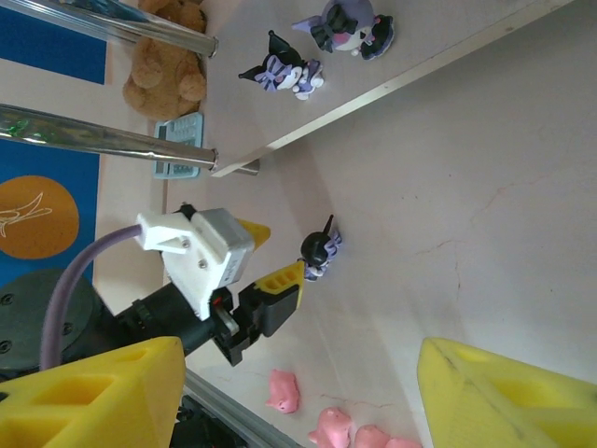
Q: Turn the image a quarter turn anticlockwise: which of the purple figurine @ (347, 27) or the dark purple-and-white figurine @ (320, 246) is then nearer the right-hand edge?
A: the purple figurine
B: the dark purple-and-white figurine
A: B
Q: If the purple figurine @ (347, 27) and the dark purple-and-white figurine @ (320, 246) were lined up directly in front of the lens without changing how far each is from it, which would stay fully visible, the dark purple-and-white figurine @ (320, 246) or the purple figurine @ (347, 27)?
A: the purple figurine
B: the dark purple-and-white figurine
A: A
